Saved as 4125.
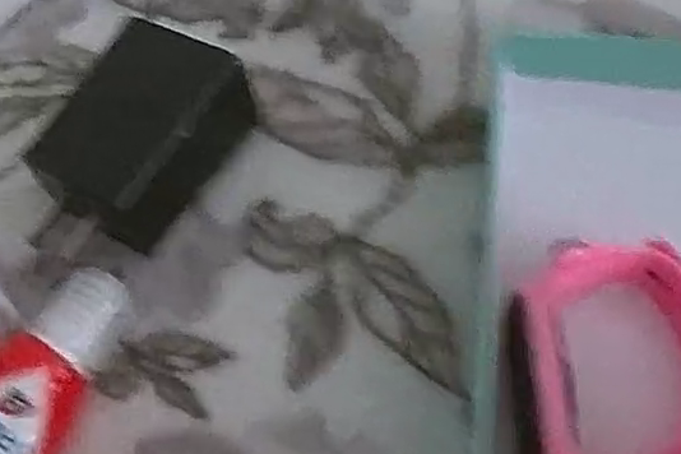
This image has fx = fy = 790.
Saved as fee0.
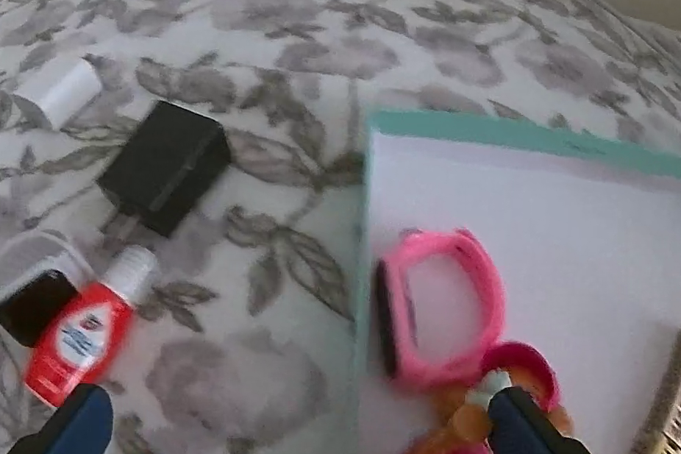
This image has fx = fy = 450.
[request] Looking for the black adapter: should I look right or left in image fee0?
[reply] Left
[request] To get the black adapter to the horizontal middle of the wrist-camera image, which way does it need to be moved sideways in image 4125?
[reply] Right
